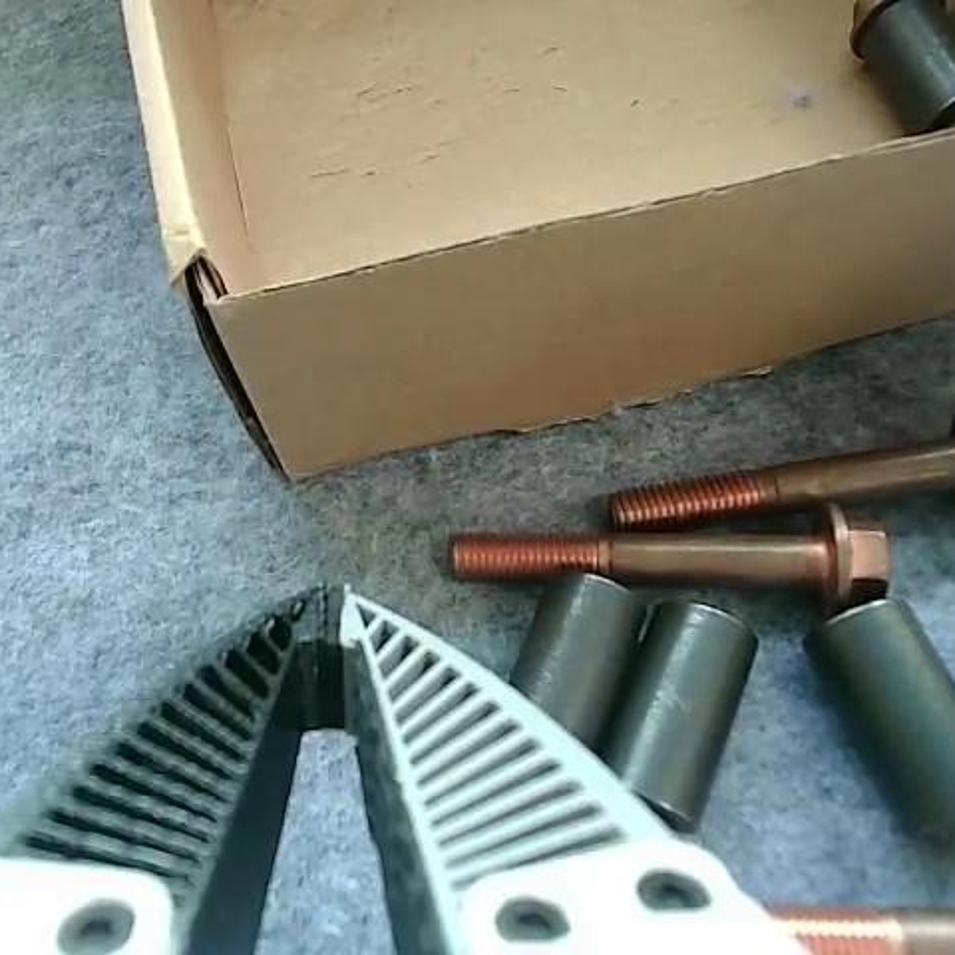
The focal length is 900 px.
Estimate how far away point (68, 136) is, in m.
0.250
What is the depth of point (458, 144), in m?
0.221
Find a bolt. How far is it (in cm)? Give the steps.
Pixel: (838, 562)
Edges: (450, 557), (890, 557)
Size in the image = 890 - 450 = 440 px
True size: about 7.2 cm
Distance = focal length * true size / size in the image = 900 * 7.2 / 440 = 14.7 cm
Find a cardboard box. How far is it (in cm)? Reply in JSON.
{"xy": [452, 217], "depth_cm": 21.1}
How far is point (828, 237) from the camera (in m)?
0.145
